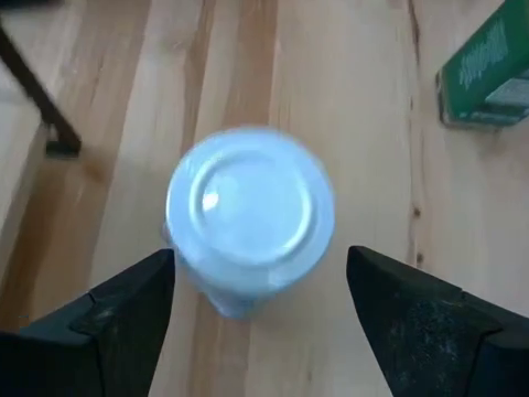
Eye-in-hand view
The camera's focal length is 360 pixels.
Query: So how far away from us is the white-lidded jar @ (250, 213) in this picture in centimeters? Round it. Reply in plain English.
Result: The white-lidded jar @ (250, 213) is at a depth of 9cm.
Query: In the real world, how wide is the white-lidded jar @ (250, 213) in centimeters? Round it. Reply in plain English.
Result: A grasp on the white-lidded jar @ (250, 213) requires a jaw opening of about 5cm.
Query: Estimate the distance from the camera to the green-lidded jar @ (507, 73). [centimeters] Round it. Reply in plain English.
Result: The picture puts the green-lidded jar @ (507, 73) at a depth of 18cm.
